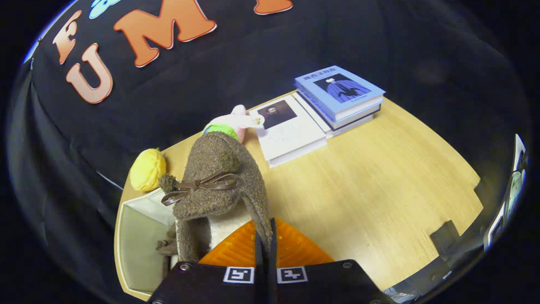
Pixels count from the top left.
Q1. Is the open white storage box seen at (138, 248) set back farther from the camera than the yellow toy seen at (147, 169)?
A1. No.

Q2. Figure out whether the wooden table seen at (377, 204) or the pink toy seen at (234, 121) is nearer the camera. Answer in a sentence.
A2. When the pink toy seen at (234, 121) and the wooden table seen at (377, 204) are compared by distance to the camera, the closer is the wooden table.

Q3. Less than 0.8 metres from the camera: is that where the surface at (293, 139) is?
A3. Yes.

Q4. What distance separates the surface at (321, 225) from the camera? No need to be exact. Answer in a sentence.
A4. Along the camera's viewing axis, the surface at (321, 225) is 0.31 metres out.

